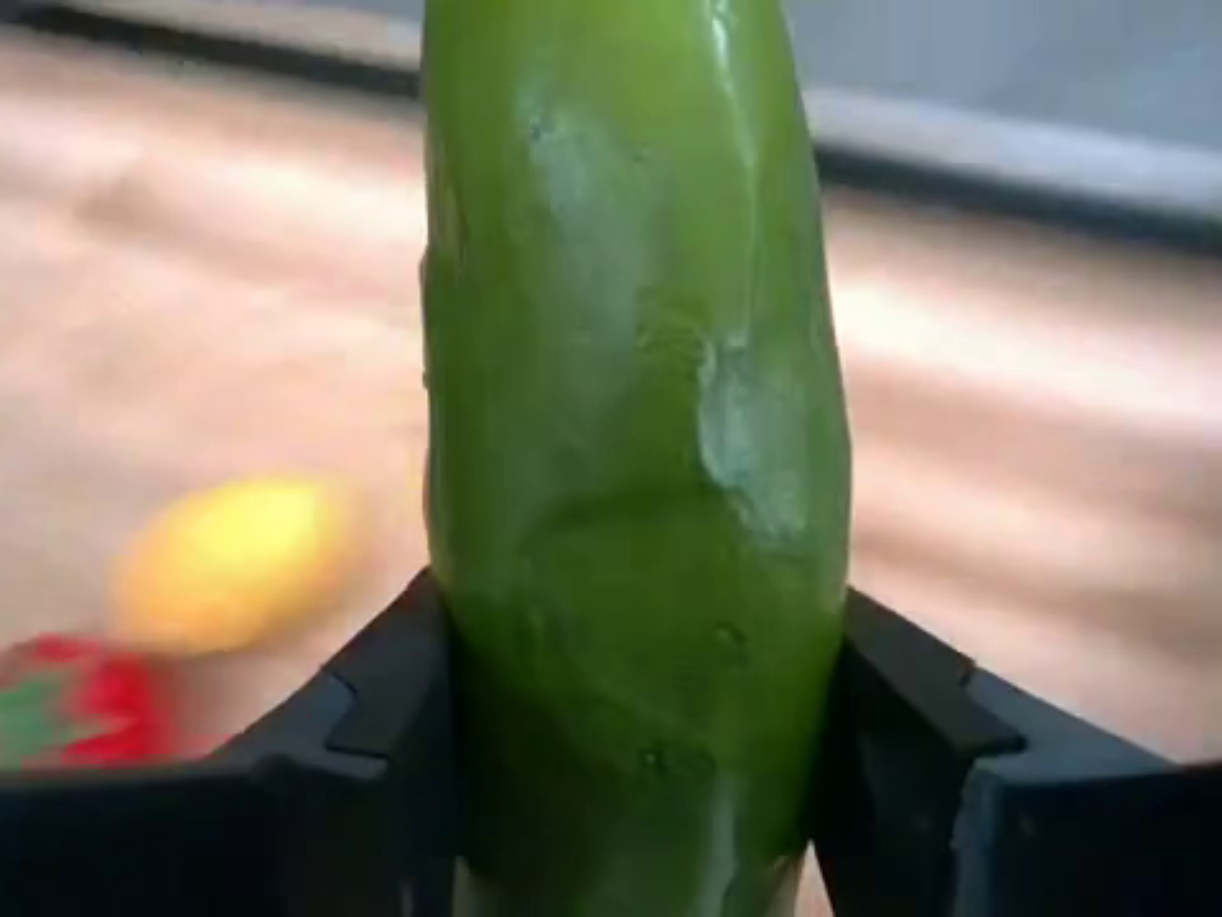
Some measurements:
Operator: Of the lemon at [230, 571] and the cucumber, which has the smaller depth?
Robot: The nearer one is the cucumber.
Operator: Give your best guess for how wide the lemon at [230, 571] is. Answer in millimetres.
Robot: Around 59 mm, I'd say.
